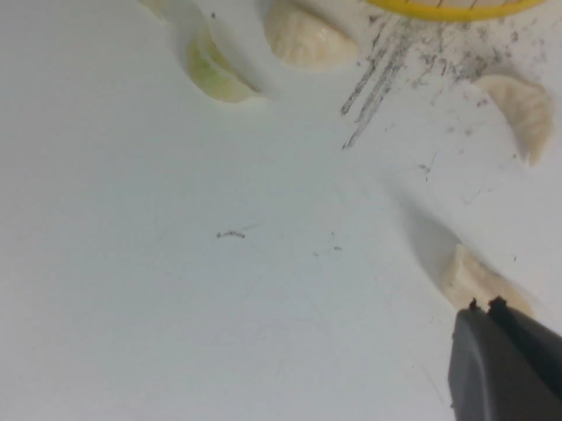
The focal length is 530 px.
Measured in 3D, the distance from the spot at pixel column 136, row 151 to the spot at pixel column 428, row 93 is 0.181 metres.
Seen from the camera, the spot at pixel column 178, row 276 lies at a depth of 0.314 metres.
Looking through the camera, the spot at pixel column 303, row 165 is about 0.321 metres away.
The direct distance between the spot at pixel column 371, row 110 and the spot at pixel column 104, row 151 works out to 0.164 metres.
In camera coordinates, the spot at pixel column 371, row 110 has a depth of 0.325 metres.
The camera is separated from the spot at pixel column 155, row 230 by 0.317 metres.
A straight line from the spot at pixel column 303, row 165 to the spot at pixel column 178, row 276 would be 0.100 metres long.
The depth at the spot at pixel column 136, row 151 is 0.324 metres.
